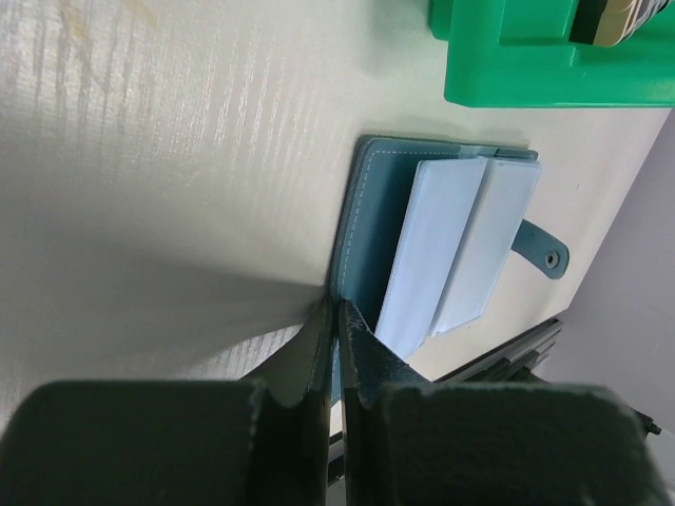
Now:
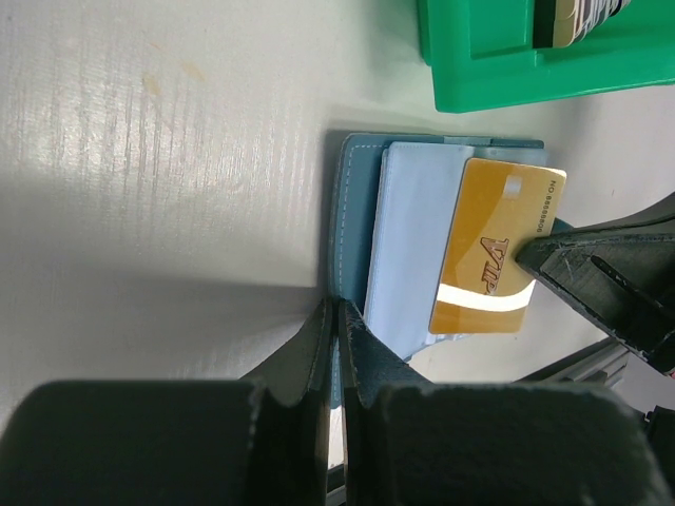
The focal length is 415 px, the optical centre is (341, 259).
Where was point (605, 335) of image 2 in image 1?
[548, 317]
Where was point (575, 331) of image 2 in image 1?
[522, 315]
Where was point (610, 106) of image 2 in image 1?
hidden
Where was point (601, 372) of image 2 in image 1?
[534, 352]
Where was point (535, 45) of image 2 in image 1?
[572, 39]
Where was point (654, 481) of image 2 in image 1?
on the gripper
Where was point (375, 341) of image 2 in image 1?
on the gripper
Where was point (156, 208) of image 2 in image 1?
[80, 194]
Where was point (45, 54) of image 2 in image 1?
out of view
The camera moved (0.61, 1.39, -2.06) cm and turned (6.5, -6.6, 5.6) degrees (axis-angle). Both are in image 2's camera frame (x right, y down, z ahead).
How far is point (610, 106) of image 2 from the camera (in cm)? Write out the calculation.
Match in image 1: hidden, so can't triangulate
Depth ≈ 30.9 cm
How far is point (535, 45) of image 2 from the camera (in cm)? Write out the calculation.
Match in image 1: (572, 39)
Lens distortion: small
Without the rotation = (572, 39) rotated by (-6.5, 6.6, -5.6) degrees = (602, 60)
Parallax in x = 602 − 535 = 67 px
Pixels from centre = 602 − 341 = 261 px
Depth = (focal length × move right − pixels from centre × move ahead) / parallax = (415 × 0.61 − 261 × (-2.06)) / 67 = (253.15 − (-537.66)) / 67 = 790.81 / 67 = 11.8 cm
